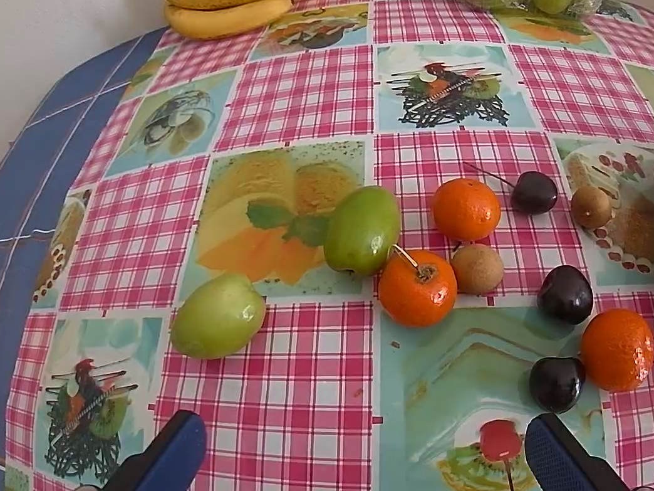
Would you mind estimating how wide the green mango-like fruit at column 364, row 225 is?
0.035 m

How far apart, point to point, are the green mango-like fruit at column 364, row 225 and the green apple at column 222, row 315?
0.081 m

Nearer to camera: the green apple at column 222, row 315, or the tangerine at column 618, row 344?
the tangerine

